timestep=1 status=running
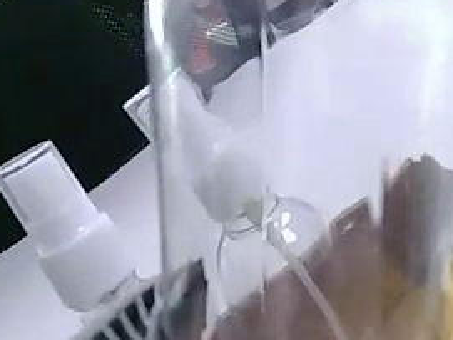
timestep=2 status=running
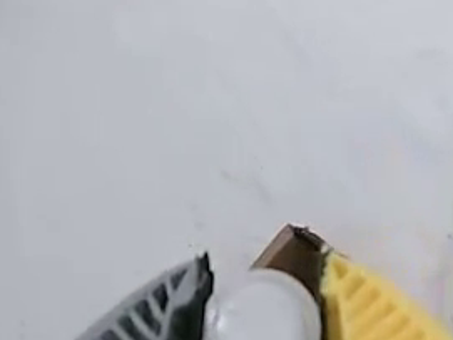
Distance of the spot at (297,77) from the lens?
approx. 33.5 cm
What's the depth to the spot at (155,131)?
approx. 34.4 cm
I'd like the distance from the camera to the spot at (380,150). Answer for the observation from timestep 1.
approx. 9.9 cm
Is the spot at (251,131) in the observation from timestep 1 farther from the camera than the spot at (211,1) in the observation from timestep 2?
no
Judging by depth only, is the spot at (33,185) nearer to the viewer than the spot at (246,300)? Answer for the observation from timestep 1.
no
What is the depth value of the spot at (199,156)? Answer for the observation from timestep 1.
approx. 10.0 cm
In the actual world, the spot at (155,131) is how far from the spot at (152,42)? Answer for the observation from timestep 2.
approx. 4.5 cm
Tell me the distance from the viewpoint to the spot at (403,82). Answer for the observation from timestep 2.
approx. 32.1 cm
